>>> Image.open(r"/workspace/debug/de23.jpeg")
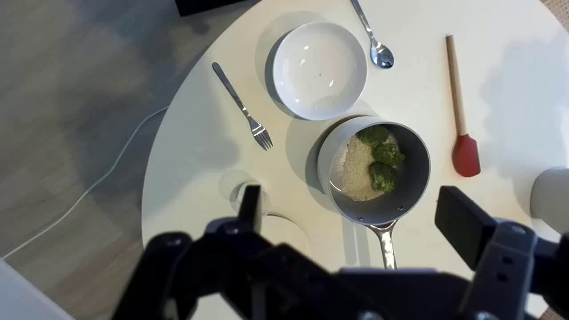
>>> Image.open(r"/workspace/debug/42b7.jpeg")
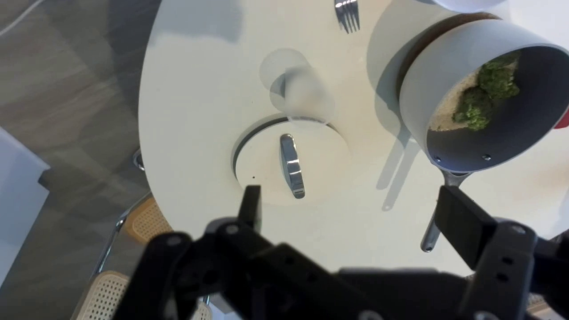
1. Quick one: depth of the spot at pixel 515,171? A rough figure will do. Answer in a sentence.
Its depth is about 0.73 m.
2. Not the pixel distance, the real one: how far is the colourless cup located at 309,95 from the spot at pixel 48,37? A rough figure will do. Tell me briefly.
Around 1.31 m.
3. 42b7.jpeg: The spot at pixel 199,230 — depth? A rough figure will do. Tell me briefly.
Close to 0.68 m.
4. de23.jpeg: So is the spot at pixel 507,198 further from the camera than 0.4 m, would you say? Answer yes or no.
yes
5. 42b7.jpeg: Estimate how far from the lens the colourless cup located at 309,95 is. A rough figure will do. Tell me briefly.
Approximately 0.51 m.
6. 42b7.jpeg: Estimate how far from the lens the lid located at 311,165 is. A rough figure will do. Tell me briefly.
Roughly 0.58 m.
